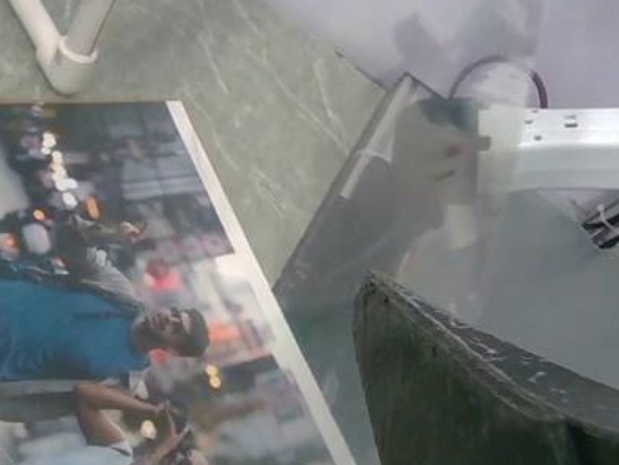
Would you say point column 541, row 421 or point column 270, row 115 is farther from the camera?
Point column 270, row 115.
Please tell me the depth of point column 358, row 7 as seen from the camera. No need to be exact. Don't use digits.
Eighty-four centimetres.
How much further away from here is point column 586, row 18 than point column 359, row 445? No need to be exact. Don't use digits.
Twenty-five centimetres.
